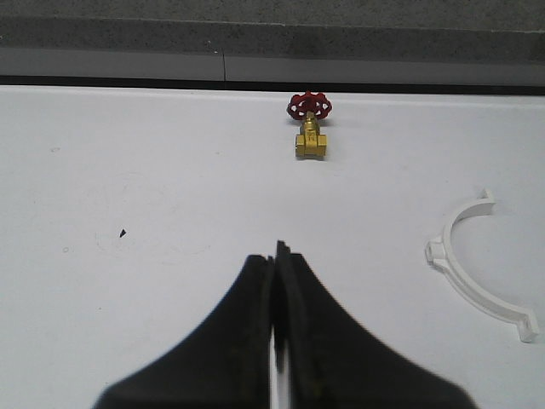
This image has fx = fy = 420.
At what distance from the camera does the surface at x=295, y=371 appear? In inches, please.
approx. 2.7 inches

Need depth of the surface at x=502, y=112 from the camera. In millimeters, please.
approx. 532 millimeters

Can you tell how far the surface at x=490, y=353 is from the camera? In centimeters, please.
approx. 33.7 centimeters

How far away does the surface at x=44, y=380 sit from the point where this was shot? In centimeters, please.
approx. 31.7 centimeters

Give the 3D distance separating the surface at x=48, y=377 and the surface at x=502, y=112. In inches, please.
approx. 22.1 inches

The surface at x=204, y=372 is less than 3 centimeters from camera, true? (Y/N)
N

